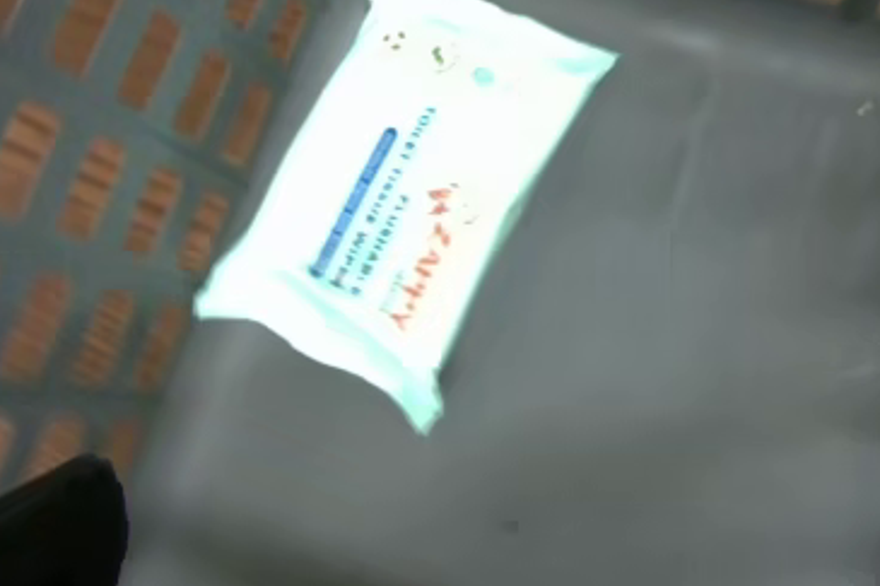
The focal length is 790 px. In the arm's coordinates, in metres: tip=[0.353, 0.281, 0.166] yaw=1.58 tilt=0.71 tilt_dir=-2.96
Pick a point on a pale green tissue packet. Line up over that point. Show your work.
Pale green tissue packet: at (461, 85)
Spot straight below the gripper: (589, 452)
Gap right in the image ≈ -0.037 m
Gap up in the image ≈ 0.109 m
Image right, in the arm's axes = (cos(yaw), sin(yaw)) = (cos(1.58), sin(1.58)) = (-0.009, 1.000)
Image up, in the arm's axes = (-sin(yaw), cos(yaw)) = (-1.000, -0.009)
Move = gap right × image right + gap up × image up = -0.037 × (-0.009, 1.000) + 0.109 × (-1.000, -0.009) = (-0.109, -0.038) m
Goal = tip + move = (0.353, 0.281) + (-0.109, -0.038) = (0.244, 0.243) m
Length of the move = √((-0.109)² + (-0.038)²) = 0.115 m
Lined up before moving (within 0.02 m)? 0.115 ≥ 0.02, so no
